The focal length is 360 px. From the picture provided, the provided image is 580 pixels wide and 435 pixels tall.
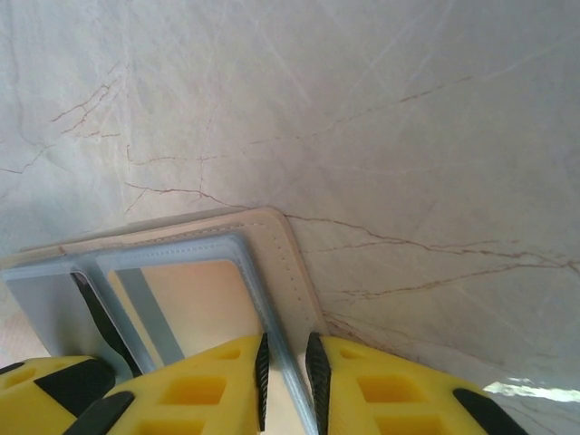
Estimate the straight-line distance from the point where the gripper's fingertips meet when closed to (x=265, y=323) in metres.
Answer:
0.010

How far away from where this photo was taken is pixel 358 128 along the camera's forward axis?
0.066 metres

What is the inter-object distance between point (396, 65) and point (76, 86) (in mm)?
85

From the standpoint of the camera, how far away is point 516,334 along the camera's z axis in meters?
0.069

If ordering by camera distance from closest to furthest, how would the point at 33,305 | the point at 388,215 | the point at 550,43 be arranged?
the point at 550,43 < the point at 388,215 < the point at 33,305

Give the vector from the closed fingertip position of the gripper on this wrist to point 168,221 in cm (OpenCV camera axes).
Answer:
(-3.5, -3.4, 0.9)

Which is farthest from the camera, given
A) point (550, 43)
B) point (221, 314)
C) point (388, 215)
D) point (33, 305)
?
point (33, 305)

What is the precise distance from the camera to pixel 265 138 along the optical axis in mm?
76

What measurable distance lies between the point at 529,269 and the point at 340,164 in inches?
1.52

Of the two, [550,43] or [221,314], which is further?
[221,314]

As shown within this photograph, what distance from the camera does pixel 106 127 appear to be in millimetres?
98

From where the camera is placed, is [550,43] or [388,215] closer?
[550,43]

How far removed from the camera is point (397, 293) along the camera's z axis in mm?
77

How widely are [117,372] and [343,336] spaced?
11.0cm

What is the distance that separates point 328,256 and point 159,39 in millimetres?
61

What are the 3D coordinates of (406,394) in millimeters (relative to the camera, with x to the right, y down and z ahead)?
(24, 35, 70)

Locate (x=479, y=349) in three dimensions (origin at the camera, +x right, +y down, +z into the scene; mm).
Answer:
(41, 27, 74)

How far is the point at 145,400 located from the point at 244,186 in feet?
0.156

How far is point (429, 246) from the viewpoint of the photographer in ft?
0.227

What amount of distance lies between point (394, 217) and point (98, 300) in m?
0.119

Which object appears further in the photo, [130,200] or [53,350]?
[53,350]

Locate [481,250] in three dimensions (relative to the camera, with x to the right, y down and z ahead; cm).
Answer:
(3.6, 0.6, 6.5)

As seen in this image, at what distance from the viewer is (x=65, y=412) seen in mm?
135

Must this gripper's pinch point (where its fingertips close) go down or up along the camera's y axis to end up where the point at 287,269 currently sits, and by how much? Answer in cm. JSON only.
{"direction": "up", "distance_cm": 2.3}

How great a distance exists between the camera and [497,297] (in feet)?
0.220

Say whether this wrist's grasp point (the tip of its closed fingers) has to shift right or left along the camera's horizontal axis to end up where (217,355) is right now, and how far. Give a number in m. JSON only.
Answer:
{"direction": "left", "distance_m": 0.017}

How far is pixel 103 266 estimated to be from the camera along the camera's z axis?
0.125m
